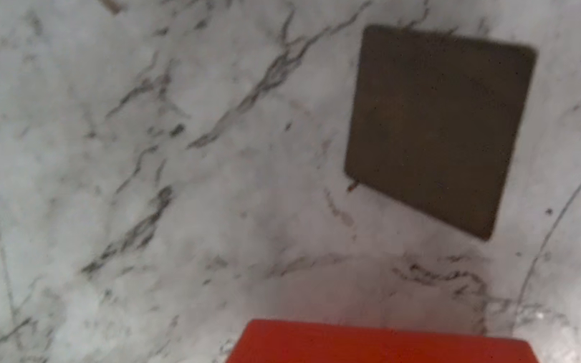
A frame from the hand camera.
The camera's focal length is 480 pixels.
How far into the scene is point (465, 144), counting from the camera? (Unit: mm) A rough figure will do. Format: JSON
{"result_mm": 78}
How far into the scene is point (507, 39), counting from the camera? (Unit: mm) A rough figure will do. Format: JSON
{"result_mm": 93}
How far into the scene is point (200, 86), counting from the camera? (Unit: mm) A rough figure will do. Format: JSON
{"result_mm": 109}
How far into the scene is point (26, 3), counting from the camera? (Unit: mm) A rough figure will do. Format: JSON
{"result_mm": 113}
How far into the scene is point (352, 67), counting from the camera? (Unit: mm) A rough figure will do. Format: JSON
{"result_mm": 101}
